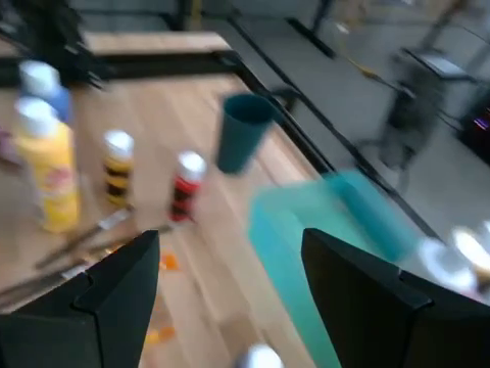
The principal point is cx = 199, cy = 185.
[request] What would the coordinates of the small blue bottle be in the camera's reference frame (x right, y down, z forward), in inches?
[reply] (-6.5, -4.2, 12.8)
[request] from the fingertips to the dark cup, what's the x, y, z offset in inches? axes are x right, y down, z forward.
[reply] (2.0, -5.0, 15.2)
